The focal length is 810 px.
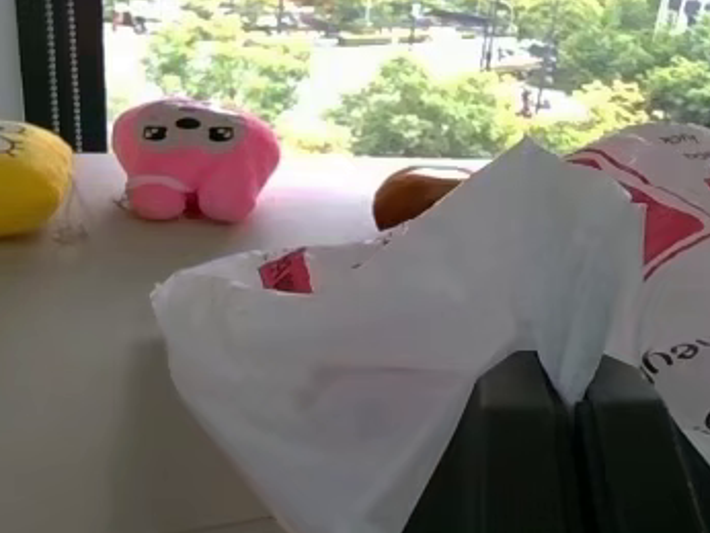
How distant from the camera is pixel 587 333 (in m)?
0.090

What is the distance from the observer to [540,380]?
0.275 ft

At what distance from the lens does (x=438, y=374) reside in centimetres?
11.8

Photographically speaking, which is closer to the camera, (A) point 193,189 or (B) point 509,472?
(B) point 509,472

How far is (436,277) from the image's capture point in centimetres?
12.5

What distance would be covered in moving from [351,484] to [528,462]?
0.196 feet

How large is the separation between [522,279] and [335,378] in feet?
0.133

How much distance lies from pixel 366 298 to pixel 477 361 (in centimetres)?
3.0

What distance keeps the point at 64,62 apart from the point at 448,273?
0.741 metres

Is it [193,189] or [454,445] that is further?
[193,189]

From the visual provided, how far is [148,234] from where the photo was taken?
48.9 centimetres

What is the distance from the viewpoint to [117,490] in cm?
26.7

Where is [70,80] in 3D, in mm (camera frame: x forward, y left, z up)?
(792, 254, 168)

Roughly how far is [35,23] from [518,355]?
74.9cm

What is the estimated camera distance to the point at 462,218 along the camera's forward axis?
12.9 cm

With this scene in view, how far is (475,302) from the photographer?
11.6cm

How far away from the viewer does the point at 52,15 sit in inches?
30.20

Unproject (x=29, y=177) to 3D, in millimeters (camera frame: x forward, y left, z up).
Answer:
(463, 171, 47)

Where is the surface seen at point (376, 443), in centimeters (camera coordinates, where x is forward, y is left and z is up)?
(12.4, -0.3, -2.7)
